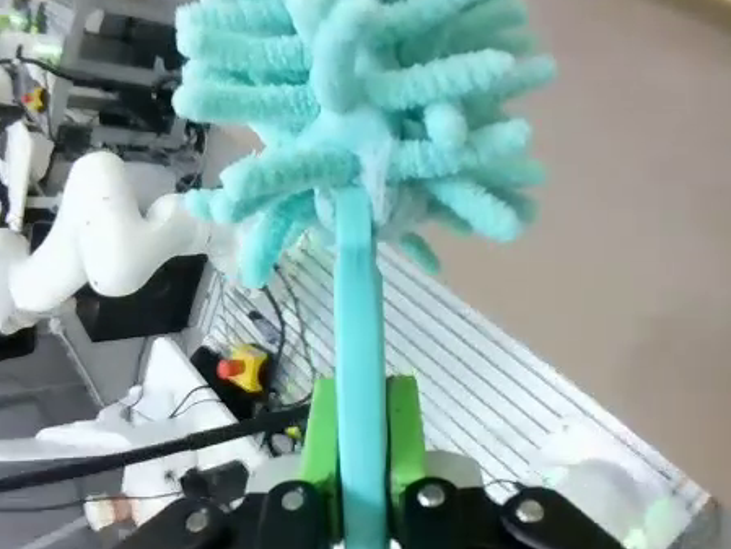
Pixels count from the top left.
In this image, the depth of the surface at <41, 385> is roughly 364.1 cm.
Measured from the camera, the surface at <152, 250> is 92.1 cm away.
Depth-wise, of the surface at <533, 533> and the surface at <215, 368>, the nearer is the surface at <533, 533>.
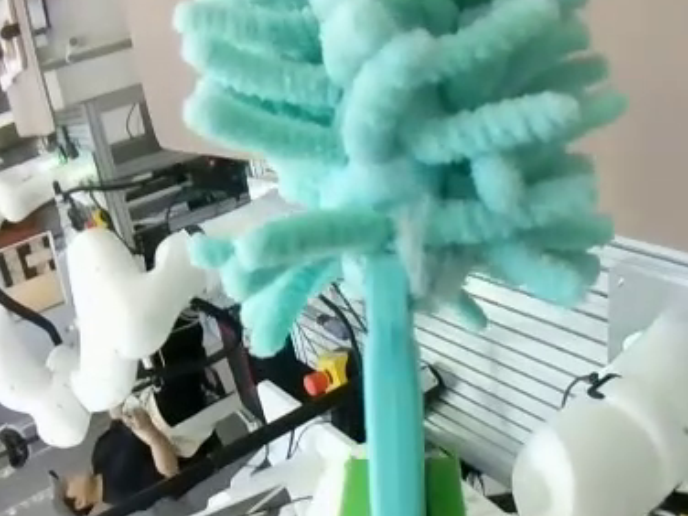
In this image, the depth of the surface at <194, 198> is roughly 282.5 cm.
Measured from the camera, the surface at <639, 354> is 52.3 cm away.
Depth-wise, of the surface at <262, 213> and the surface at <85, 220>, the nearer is the surface at <262, 213>.
